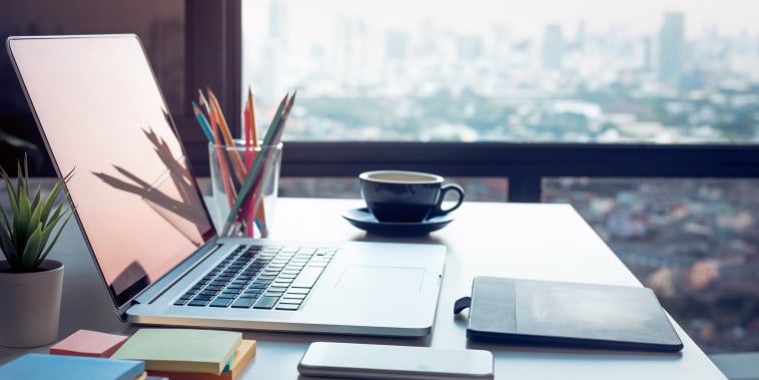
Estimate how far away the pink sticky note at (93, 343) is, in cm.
61.9
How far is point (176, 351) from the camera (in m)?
0.61
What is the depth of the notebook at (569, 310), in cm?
75.8
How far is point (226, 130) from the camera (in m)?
1.16
